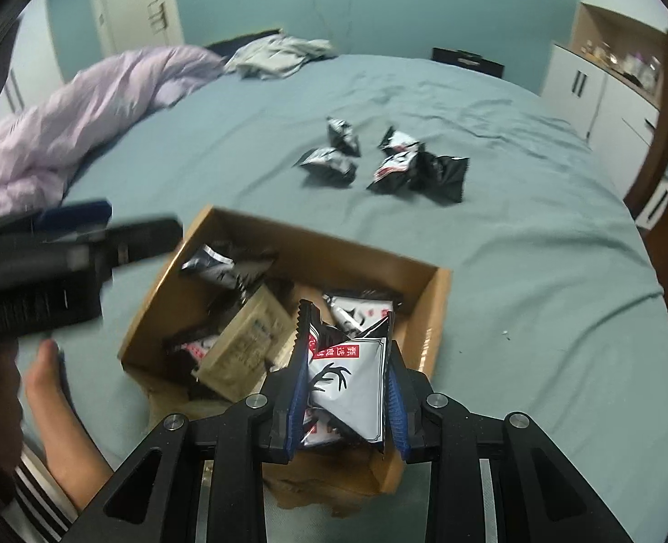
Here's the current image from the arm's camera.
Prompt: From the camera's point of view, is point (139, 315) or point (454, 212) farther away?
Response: point (454, 212)

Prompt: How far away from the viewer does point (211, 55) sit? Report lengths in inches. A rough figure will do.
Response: 24

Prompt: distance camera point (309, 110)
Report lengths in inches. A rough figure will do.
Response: 17

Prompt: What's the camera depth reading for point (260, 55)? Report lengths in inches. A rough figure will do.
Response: 22

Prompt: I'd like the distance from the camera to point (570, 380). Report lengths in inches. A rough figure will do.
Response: 7

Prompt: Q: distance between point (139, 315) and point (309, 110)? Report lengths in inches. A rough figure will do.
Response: 17

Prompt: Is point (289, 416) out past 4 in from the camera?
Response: no

